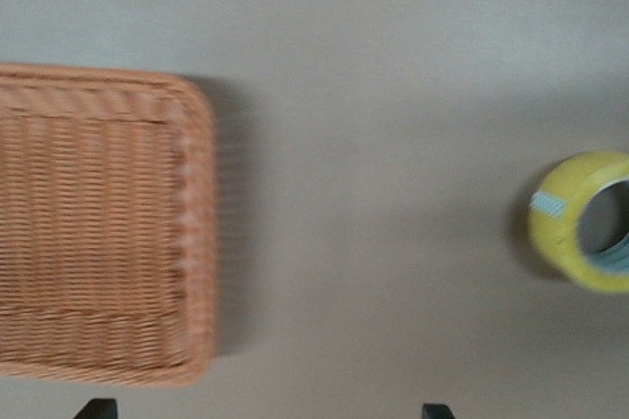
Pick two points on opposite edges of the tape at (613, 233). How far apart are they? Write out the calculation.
Real size: about 11.0 cm
Edges: (613, 151), (613, 292)
Apparent size = 292 - 151 = 141 px
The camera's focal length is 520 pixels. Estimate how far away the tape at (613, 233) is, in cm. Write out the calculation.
Distance = focal length * real size / apparent size = 520 * 11.0 / 141 = 40.6 cm
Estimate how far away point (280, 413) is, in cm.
49.1
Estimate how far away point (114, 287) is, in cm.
45.2
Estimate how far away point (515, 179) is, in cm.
43.2
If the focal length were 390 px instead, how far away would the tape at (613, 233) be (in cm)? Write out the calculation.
Distance = focal length * real size / apparent size = 390 * 11.0 / 141 = 30.4 cm
